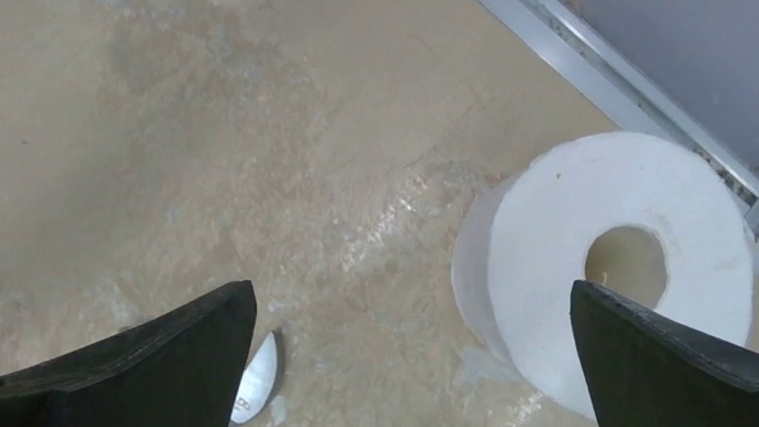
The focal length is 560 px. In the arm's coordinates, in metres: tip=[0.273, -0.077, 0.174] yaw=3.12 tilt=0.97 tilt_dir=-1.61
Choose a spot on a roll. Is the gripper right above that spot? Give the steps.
Roll: pixel (619, 179)
Where the gripper would land: (403, 286)
Error right in the image ≈ 0.084 m
Error up in the image ≈ 0.041 m
Image right, in the arm's axes = (cos(yaw), sin(yaw)) = (cos(3.12), sin(3.12)) = (-1.000, 0.022)
Image up, in the arm's axes = (-sin(yaw), cos(yaw)) = (-0.022, -1.000)
Move = error right * image right + error up * image up = 0.084 * (-1.000, 0.022) + 0.041 * (-0.022, -1.000) = (-0.085, -0.039) m
Goal = tip + move = (0.273, -0.077) + (-0.085, -0.039) = (0.188, -0.116) m
Length of the move = sqrt((-0.085)^2 + (-0.039)^2) = 0.094 m
Lined up (within 0.02 m)? 0.094 >= 0.02, so no
